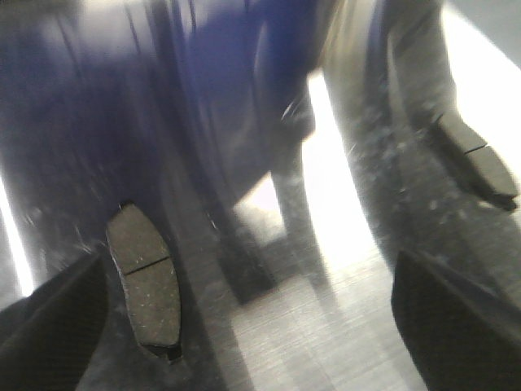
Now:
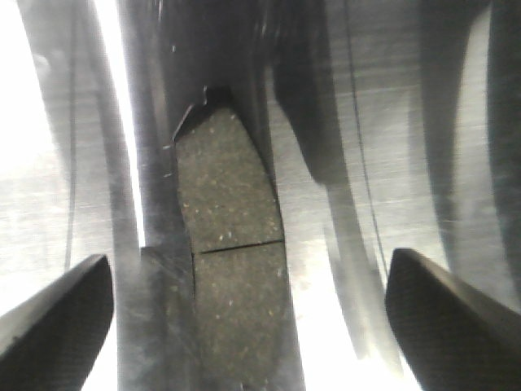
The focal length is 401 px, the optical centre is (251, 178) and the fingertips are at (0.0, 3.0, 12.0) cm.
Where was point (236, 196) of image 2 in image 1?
[141, 239]
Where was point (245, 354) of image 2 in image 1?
[162, 324]
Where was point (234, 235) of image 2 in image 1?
[144, 259]
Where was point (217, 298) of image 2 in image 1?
[140, 294]
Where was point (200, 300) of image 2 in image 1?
[130, 297]
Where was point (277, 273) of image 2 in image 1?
[171, 272]
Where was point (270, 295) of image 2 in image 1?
[169, 285]
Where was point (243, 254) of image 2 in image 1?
[150, 267]
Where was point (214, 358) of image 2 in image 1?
[144, 331]
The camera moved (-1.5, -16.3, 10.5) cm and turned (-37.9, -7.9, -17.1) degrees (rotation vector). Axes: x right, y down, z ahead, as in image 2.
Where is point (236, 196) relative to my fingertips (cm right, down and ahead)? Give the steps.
Match in image 1: (141, 239)
Lens distortion: small
With the camera's turn undone = (141, 239) rotated by (37.9, 7.9, 17.1) degrees = (217, -74)
Shift in y = -74 - 196 = -270 px
Pixels from centre = -74 - 178 = -252 px
Depth = (focal length × move down - pixels from centre × move ahead) / shift = (401 × (-16.3) - (-252) × 10.5) / (-270) = (-6536.3 - (-2646)) / (-270) = -3890.3 / (-270) = 14.4 cm
Right of the camera = (x - centre x) × depth / focal length = (236 - 251) × 14.4 / 401 = -0.5 cm
Down from the camera = (y - centre y) × depth / focal length = (196 - 178) × 14.4 / 401 = 0.6 cm
From the fingertips = (right, down, depth) - fingertips = (-0.5, 0.6, 14.4) - (0.0, 3.0, 12.0) = (-0.5, -2.4, 2.4) cm
Between the fingers? no
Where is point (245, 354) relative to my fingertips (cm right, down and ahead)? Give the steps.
Match in image 1: (162, 324)
Lens distortion: small
With the camera's turn undone = (162, 324) rotated by (37.9, 7.9, 17.1) degrees = (222, 28)
Shift in y = 28 - 354 = -326 px
Pixels from centre = 28 - 178 = -150 px
Depth = (focal length × move down - pixels from centre × move ahead) / shift = (401 × (-16.3) - (-150) × 10.5) / (-326) = (-6536.3 - (-1575)) / (-326) = -4961.3 / (-326) = 15.2 cm
Right of the camera = (x - centre x) × depth / focal length = (245 - 251) × 15.2 / 401 = -0.2 cm
Down from the camera = (y - centre y) × depth / focal length = (354 - 178) × 15.2 / 401 = 6.7 cm
From the fingertips = (right, down, depth) - fingertips = (-0.2, 6.7, 15.2) - (0.0, 3.0, 12.0) = (-0.2, 3.7, 3.2) cm
Between the fingers? no
